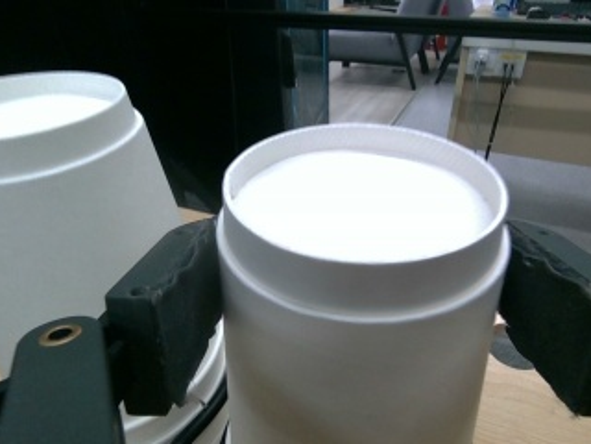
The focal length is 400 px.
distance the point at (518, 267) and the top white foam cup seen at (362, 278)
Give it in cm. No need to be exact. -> Around 4 cm
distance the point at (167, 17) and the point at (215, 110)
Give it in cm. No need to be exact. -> Around 31 cm
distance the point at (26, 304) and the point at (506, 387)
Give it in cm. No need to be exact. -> Around 32 cm
